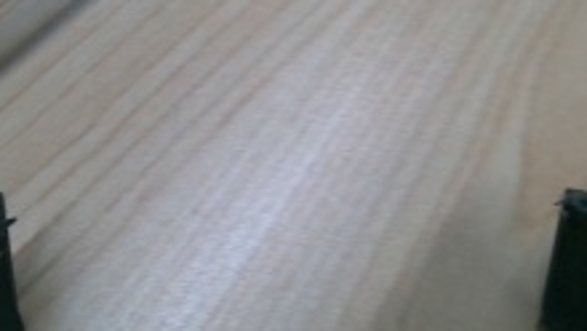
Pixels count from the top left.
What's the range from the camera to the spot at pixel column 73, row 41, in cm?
11.9 cm

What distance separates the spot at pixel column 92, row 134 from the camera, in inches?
4.3 in

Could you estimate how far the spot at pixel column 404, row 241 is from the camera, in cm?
10.7 cm

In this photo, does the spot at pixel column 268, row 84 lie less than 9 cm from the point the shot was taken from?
no

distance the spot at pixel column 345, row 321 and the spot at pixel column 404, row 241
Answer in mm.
19 mm

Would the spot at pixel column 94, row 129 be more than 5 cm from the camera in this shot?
yes

